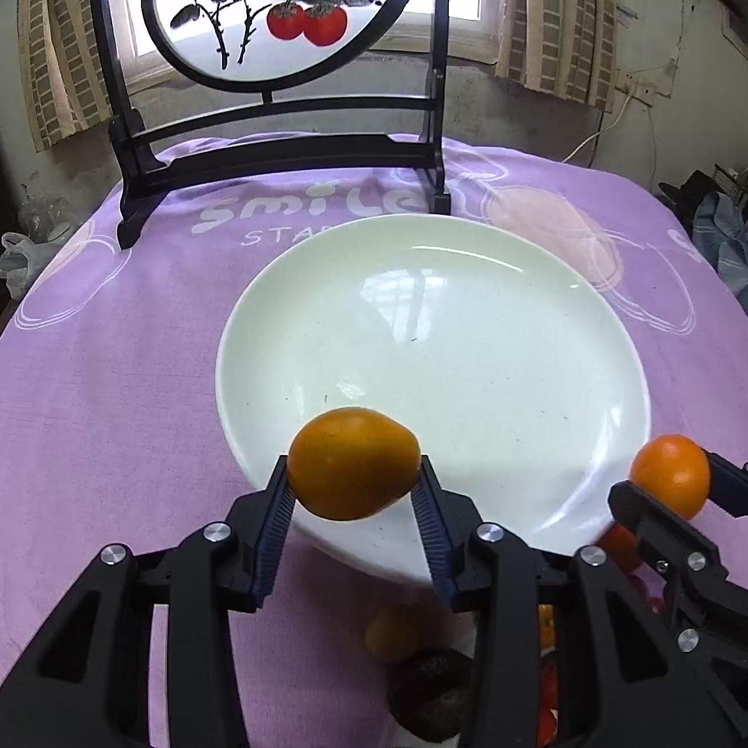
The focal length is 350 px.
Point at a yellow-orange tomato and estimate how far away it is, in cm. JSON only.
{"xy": [352, 461], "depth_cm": 9.7}
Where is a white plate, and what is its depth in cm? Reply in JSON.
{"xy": [448, 325], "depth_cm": 22.5}
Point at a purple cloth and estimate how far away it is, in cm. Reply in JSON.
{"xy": [90, 440], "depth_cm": 18.3}
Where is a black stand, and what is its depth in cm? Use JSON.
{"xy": [151, 180], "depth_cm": 32.6}
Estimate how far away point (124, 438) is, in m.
0.185
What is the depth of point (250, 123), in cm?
78.3
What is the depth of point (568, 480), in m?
0.161
